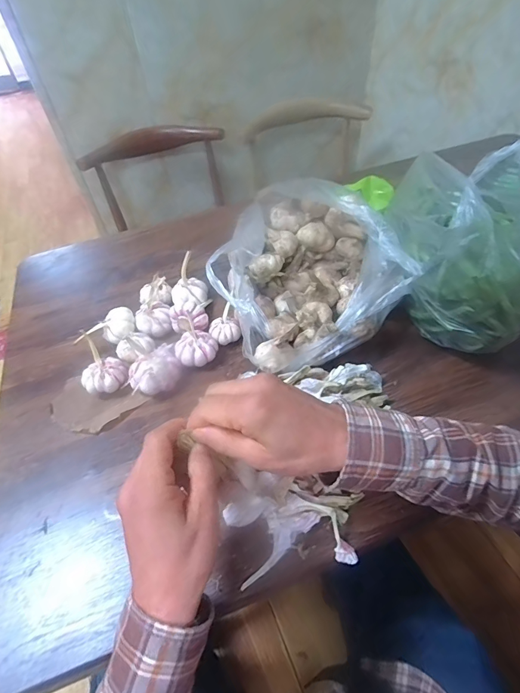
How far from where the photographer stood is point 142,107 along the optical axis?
3.913 ft

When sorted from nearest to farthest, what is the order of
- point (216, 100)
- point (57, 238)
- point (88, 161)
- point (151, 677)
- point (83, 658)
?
1. point (151, 677)
2. point (83, 658)
3. point (88, 161)
4. point (216, 100)
5. point (57, 238)

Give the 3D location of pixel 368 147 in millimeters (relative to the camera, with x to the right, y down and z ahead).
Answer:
(447, -820, 1524)

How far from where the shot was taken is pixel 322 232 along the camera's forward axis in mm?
545

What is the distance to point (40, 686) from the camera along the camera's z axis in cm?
30.8

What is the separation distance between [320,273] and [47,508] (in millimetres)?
473

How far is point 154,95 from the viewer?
3.883 feet

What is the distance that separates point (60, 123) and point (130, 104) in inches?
8.72

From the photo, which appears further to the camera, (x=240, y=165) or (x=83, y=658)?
(x=240, y=165)

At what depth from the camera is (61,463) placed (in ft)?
1.43

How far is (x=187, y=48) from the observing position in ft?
3.79

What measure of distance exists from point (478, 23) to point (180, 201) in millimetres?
1018

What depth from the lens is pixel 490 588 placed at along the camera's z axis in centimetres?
94.0

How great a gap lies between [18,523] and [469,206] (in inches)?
21.72

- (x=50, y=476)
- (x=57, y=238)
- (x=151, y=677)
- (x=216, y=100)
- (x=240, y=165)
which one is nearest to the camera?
(x=151, y=677)

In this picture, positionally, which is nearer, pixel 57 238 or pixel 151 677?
pixel 151 677

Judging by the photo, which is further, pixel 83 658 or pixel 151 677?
pixel 83 658

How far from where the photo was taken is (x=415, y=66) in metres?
1.22

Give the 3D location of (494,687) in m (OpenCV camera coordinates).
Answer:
(0.263, 0.383, 0.416)

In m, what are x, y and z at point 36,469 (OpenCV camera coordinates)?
(-0.262, 0.143, 0.434)

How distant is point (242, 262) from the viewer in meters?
0.49

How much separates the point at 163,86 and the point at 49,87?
0.33m

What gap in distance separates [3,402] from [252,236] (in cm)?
40.3
